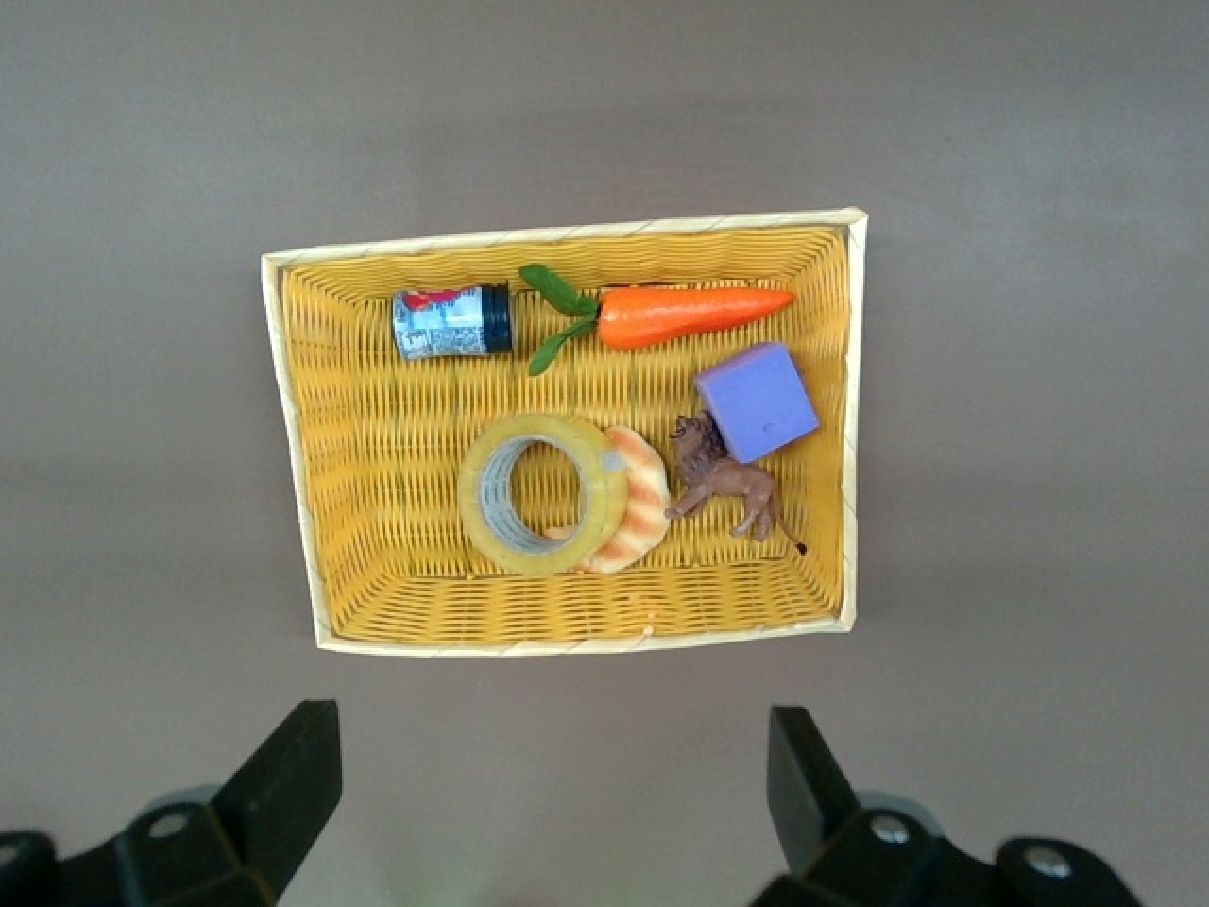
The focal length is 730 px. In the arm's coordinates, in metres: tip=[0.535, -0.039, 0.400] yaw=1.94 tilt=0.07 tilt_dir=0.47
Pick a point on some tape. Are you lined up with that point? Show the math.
Tape: pixel (493, 524)
Where the gripper would land: (584, 456)
Offset right in the picture ≈ -0.065 m
Offset up in the picture ≈ -0.051 m
Picture right, in the arm's axes = (cos(yaw), sin(yaw)) = (cos(1.94), sin(1.94)) = (-0.361, 0.933)
Picture up, in the arm's axes = (-sin(yaw), cos(yaw)) = (-0.933, -0.361)
Move = offset right × picture right + offset up × picture up = -0.065 × (-0.361, 0.933) + (-0.051) × (-0.933, -0.361) = (0.071, -0.042) m
New position = tip + move = (0.535, -0.039) + (0.071, -0.042) = (0.606, -0.081) m
Distance to move = √(0.071² + (-0.042)²) = 0.082 m
Lined up (within 0.02 m)? 0.082 ≥ 0.02, so no
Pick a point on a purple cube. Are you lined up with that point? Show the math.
Purple cube: pixel (752, 392)
Where the gripper would land: (584, 456)
Offset right in the picture ≈ 0.113 m
Offset up in the picture ≈ 0.040 m
Picture right, in the arm's axes = (cos(yaw), sin(yaw)) = (cos(1.94), sin(1.94)) = (-0.361, 0.933)
Picture up, in the arm's axes = (-sin(yaw), cos(yaw)) = (-0.933, -0.361)
Move = offset right × picture right + offset up × picture up = 0.113 × (-0.361, 0.933) + 0.040 × (-0.933, -0.361) = (-0.078, 0.091) m
New position = tip + move = (0.535, -0.039) + (-0.078, 0.091) = (0.457, 0.052) m
Distance to move = √((-0.078)² + 0.091²) = 0.120 m
Lined up (within 0.02 m)? 0.120 ≥ 0.02, so no
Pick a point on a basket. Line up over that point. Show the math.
Basket: pixel (380, 424)
Where the gripper would land: (584, 456)
Offset right in the picture ≈ -0.154 m
Offset up in the picture ≈ 0.015 m
Picture right, in the arm's axes = (cos(yaw), sin(yaw)) = (cos(1.94), sin(1.94)) = (-0.361, 0.933)
Picture up, in the arm's axes = (-sin(yaw), cos(yaw)) = (-0.933, -0.361)
Move = offset right × picture right + offset up × picture up = -0.154 × (-0.361, 0.933) + 0.015 × (-0.933, -0.361) = (0.042, -0.149) m
New position = tip + move = (0.535, -0.039) + (0.042, -0.149) = (0.577, -0.188) m
Distance to move = √(0.042² + (-0.149)²) = 0.155 m
Lined up to begin with (within 0.02 m)? 0.155 ≥ 0.02, so no
